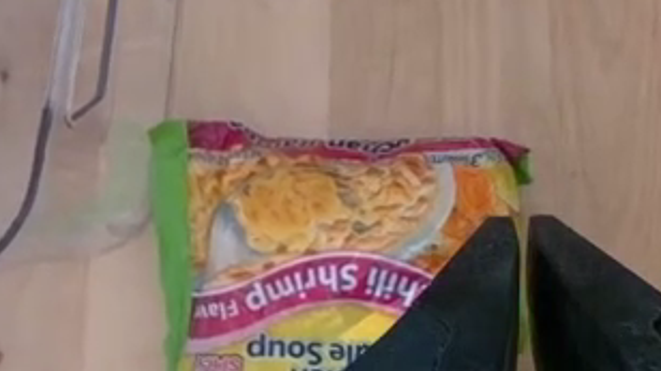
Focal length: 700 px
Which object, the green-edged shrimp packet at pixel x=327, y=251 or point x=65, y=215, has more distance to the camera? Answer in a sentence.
Of the two, the green-edged shrimp packet at pixel x=327, y=251 and point x=65, y=215, the farther is point x=65, y=215.
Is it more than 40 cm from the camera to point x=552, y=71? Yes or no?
no
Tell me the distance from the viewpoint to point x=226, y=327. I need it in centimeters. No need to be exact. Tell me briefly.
Point x=226, y=327 is at a depth of 26 cm.
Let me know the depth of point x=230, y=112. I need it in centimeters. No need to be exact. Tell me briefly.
Along the camera's viewing axis, point x=230, y=112 is 29 cm out.
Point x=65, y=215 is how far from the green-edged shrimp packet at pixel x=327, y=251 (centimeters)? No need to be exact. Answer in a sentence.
Between the green-edged shrimp packet at pixel x=327, y=251 and point x=65, y=215, the distance is 11 cm.
